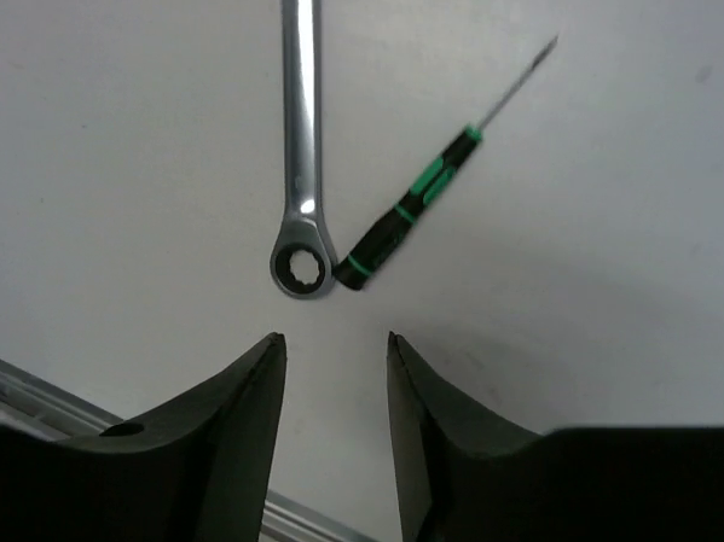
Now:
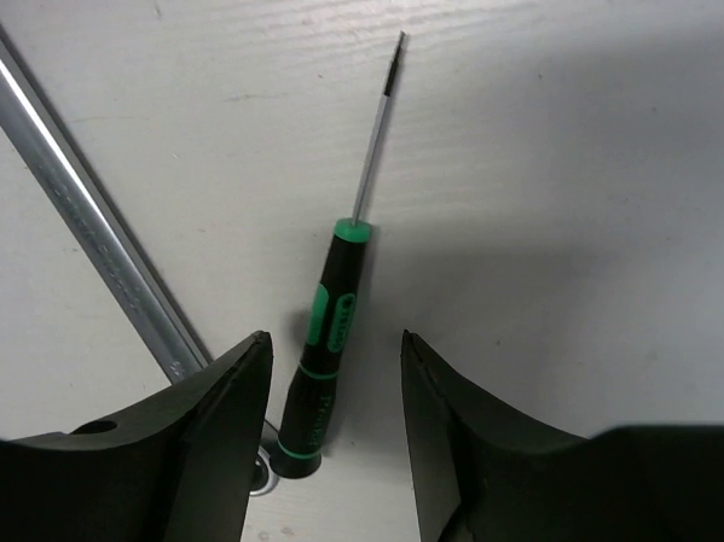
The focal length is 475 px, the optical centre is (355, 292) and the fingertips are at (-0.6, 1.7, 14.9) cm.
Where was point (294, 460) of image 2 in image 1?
[355, 272]
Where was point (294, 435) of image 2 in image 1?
[365, 251]
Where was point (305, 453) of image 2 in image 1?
[367, 268]
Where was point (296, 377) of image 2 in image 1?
[388, 212]
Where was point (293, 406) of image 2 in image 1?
[373, 232]
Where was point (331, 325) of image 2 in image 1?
[432, 185]
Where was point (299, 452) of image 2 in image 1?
[363, 265]
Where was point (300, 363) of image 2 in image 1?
[397, 202]
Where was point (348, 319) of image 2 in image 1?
[443, 186]
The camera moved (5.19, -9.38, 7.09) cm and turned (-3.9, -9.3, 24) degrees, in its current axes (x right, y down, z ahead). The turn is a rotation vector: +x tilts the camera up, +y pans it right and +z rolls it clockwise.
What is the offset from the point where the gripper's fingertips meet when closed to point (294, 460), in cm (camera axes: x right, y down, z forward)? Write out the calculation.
In image 1: (355, 272)
Lens distortion: small
Corrected for the turn = (355, 272) rotated by (3.9, 9.3, -24) degrees = (416, 226)
Parallax in y = 226 - 460 = -234 px
Pixels from centre = 226 - 292 = -66 px
Depth = (focal length * move down - pixels from centre * move ahead) / parallax = (475 * (-9.38) - (-66) * 7.09) / (-234) = (-4455.5 - (-467.94)) / (-234) = -3987.56 / (-234) = 17.0 cm
Right of the camera = (x - centre x) * depth / focal length = (294 - 355) * 17.0 / 475 = -2.2 cm
Down from the camera = (y - centre y) * depth / focal length = (460 - 292) * 17.0 / 475 = 6.0 cm
Offset = (right, down, depth) - fingertips = (-2.2, 6.0, 17.0) - (-0.6, 1.7, 14.9) = (-1.6, 4.3, 2.1) cm
If I closed now, would that point be between the fingertips? no
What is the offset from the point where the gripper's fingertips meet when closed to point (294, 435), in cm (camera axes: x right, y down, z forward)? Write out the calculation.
In image 1: (365, 251)
Lens distortion: small
Corrected for the turn = (365, 251) rotated by (3.9, 9.3, -24) degrees = (416, 202)
Parallax in y = 202 - 435 = -233 px
Pixels from centre = 202 - 292 = -90 px
Depth = (focal length * move down - pixels from centre * move ahead) / parallax = (475 * (-9.38) - (-90) * 7.09) / (-233) = (-4455.5 - (-638.1)) / (-233) = -3817.4 / (-233) = 16.4 cm
Right of the camera = (x - centre x) * depth / focal length = (294 - 355) * 16.4 / 475 = -2.1 cm
Down from the camera = (y - centre y) * depth / focal length = (435 - 292) * 16.4 / 475 = 4.9 cm
Offset = (right, down, depth) - fingertips = (-2.1, 4.9, 16.4) - (-0.6, 1.7, 14.9) = (-1.5, 3.2, 1.5) cm
If I closed now, would that point be between the fingertips? no
